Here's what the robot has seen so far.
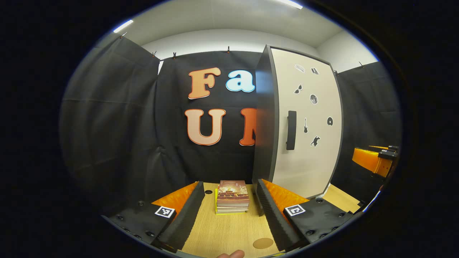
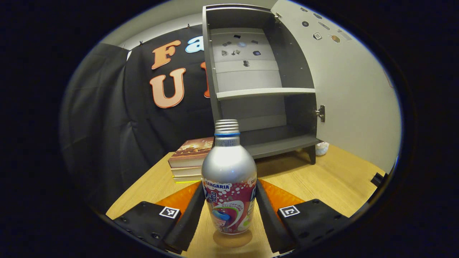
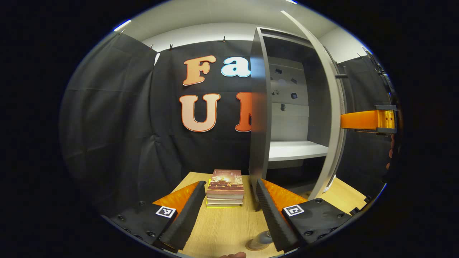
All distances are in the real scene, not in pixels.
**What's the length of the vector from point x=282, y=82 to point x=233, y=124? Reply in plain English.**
The distance is about 46.5 cm.

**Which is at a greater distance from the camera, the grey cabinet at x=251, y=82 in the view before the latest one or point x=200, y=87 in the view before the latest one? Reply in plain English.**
Point x=200, y=87 in the view before the latest one is deeper.

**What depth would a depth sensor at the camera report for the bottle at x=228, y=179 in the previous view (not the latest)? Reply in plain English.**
About 9.3 cm.

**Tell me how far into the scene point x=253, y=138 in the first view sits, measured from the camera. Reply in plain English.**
Maybe 85.2 cm.

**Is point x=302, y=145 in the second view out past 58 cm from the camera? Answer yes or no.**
no

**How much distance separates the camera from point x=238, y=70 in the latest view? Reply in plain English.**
The depth is 80.1 cm.

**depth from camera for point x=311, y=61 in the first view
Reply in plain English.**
Its depth is about 33.1 cm.

